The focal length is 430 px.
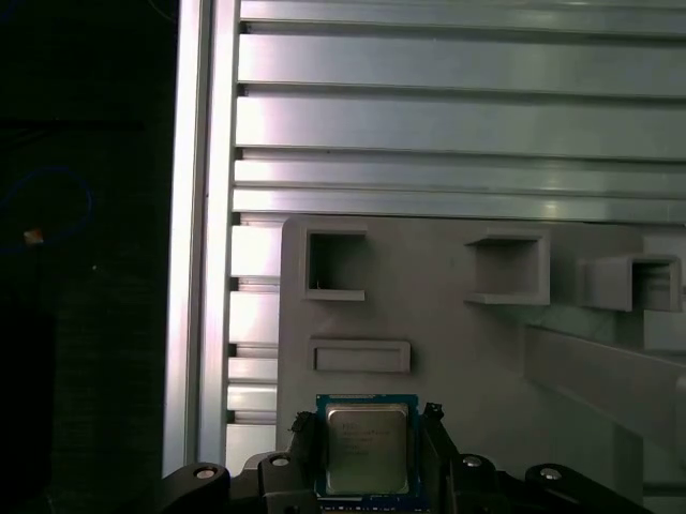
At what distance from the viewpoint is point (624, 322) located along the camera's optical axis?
25.4 cm

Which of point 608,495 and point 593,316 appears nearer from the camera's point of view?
point 608,495

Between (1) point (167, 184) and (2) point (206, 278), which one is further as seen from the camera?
(1) point (167, 184)

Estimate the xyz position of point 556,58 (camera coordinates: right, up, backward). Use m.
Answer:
(0.135, 0.129, -0.264)

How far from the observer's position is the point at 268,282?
0.859 ft

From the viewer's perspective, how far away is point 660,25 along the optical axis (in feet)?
0.87

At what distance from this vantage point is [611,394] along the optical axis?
16.9cm

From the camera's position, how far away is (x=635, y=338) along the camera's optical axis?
0.834ft

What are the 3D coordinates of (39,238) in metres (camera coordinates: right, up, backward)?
(-0.803, 0.065, -1.115)

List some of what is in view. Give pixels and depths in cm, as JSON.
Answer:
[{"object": "cpu", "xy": [367, 451], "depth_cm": 15.3}, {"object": "grey moulded tray", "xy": [429, 333], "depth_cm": 25.2}]

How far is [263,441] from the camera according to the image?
25.5 cm

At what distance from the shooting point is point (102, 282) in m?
1.11

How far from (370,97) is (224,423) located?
221 mm

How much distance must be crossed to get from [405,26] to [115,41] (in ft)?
3.82

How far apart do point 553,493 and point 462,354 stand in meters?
0.15

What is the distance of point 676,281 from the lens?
0.709 ft

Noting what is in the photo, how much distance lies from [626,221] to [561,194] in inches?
1.74

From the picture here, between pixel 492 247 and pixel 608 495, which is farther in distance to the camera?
pixel 492 247
